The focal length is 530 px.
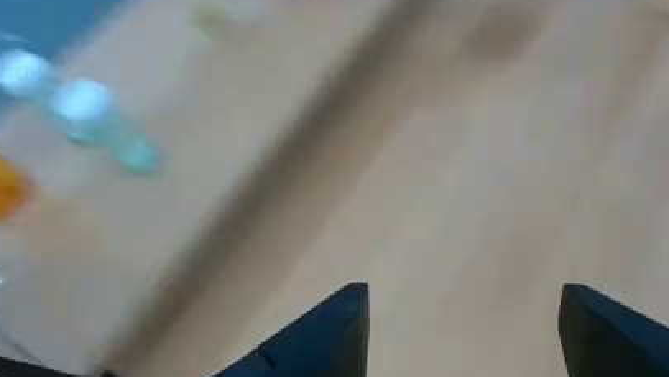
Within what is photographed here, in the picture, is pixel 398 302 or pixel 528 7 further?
pixel 528 7

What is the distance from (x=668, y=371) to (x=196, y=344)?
0.319 metres

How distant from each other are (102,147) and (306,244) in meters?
0.152

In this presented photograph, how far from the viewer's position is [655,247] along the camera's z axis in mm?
305

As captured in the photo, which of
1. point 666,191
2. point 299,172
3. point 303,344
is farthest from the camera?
point 299,172

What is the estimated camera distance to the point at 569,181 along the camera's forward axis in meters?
0.341

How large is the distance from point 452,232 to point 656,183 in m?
0.140

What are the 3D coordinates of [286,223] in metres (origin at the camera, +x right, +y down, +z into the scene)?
(-0.031, 0.024, 0.374)

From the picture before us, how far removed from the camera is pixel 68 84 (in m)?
0.422

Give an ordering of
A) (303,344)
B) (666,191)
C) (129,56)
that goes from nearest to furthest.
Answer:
(303,344)
(666,191)
(129,56)

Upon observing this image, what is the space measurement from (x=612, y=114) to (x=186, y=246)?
0.300 metres

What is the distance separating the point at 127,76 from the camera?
0.414 metres

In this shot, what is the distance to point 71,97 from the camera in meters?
0.321

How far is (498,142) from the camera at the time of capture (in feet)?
1.210

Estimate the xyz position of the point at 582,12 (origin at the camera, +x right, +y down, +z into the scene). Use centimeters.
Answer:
(20.0, -14.3, 41.3)

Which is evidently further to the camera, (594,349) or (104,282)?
(104,282)

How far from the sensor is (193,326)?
0.351 m

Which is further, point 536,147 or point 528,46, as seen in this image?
point 528,46

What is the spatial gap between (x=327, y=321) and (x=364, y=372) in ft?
0.066

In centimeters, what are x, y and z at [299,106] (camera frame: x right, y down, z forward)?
(-2.1, -5.4, 36.6)

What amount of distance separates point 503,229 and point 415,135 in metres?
0.098

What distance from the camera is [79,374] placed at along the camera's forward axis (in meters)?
0.304

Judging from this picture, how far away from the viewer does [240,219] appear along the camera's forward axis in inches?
15.10
